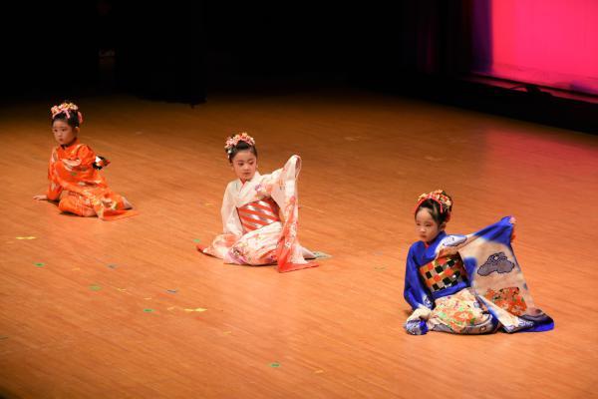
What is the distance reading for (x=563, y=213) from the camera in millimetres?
11154

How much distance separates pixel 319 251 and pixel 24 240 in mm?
1576

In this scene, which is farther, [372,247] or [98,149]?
[98,149]

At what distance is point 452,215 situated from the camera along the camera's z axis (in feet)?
35.8

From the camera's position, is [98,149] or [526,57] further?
[526,57]

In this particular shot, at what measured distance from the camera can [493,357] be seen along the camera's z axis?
24.4 feet

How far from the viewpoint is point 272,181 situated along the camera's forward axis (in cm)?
926

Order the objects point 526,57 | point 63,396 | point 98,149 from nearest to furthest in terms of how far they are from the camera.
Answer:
point 63,396, point 98,149, point 526,57

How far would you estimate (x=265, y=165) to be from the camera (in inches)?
509

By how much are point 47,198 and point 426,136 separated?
4449mm

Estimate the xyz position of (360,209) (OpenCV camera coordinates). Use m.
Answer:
(0.37, 0.06, 11.05)

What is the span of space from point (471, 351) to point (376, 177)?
4.96m

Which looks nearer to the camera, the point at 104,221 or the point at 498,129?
the point at 104,221

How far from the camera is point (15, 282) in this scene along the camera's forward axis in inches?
347

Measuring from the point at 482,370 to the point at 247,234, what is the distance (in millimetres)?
2338

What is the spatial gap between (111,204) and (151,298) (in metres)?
2.18

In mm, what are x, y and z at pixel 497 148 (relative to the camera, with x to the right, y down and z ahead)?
(1518, -392, 14141)

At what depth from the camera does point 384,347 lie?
7606 mm

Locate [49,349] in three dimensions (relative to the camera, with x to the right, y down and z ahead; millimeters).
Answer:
(-1014, 609, 7526)

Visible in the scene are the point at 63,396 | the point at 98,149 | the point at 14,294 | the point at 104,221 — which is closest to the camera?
the point at 63,396

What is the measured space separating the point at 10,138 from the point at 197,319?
6.09m

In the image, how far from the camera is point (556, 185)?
12.3m

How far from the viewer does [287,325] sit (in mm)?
7982
